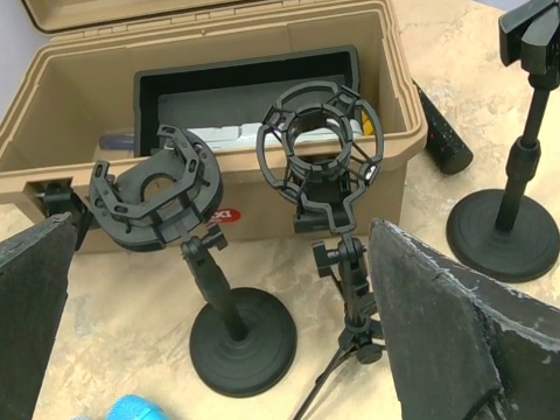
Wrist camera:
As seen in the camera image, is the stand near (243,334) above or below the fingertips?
below
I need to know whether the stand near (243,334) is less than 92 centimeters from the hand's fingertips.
yes
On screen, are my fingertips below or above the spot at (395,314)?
above
